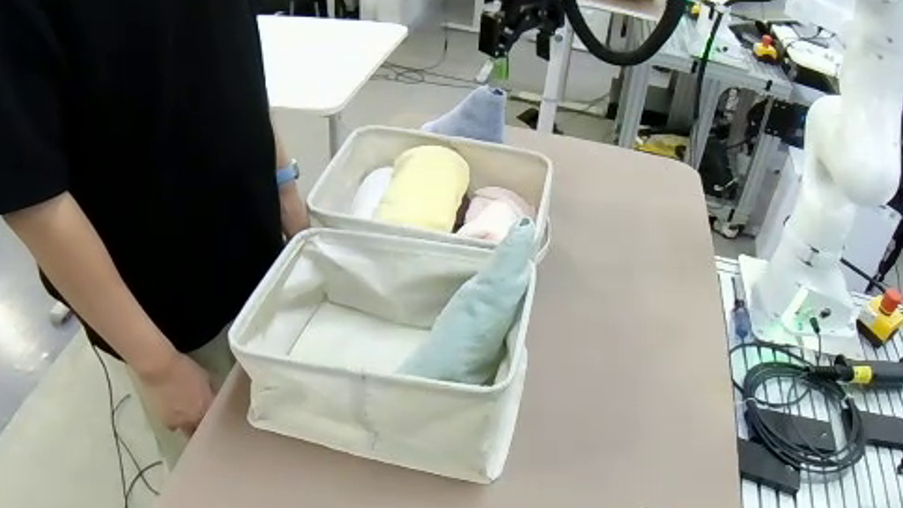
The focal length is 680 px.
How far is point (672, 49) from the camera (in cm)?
212.6
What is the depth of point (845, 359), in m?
0.999
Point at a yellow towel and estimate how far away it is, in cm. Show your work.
Position in the image: (430, 180)
Edges: (393, 177), (460, 201)
Size in pixels = √((460 − 393)² + (201 − 177)²) = 71 px
Real size ≈ 9.3 cm
Distance = focal length × real size ÷ size in pixels = 680 × 9.3 ÷ 71 = 89.1 cm
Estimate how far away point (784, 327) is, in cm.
107.1
